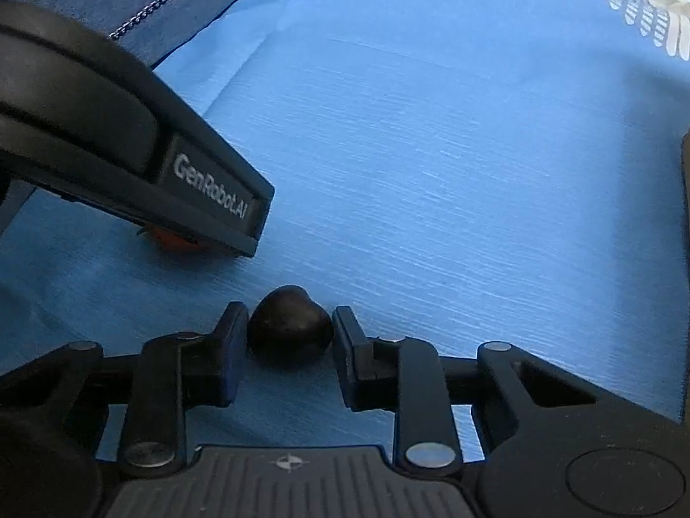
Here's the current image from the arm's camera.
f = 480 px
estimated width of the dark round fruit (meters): 0.024
